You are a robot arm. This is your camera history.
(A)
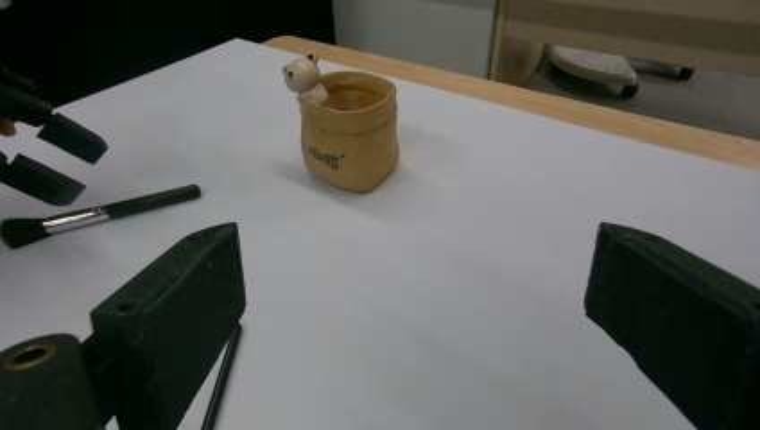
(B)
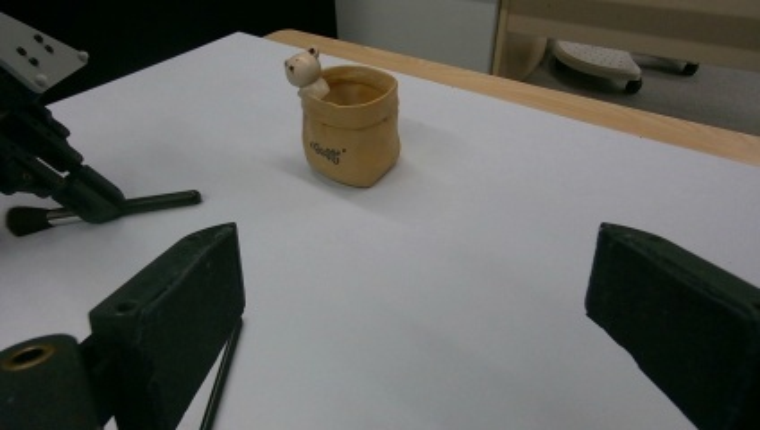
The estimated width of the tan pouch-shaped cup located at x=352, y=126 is 0.076 m.
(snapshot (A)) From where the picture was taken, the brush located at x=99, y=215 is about 0.317 m away.
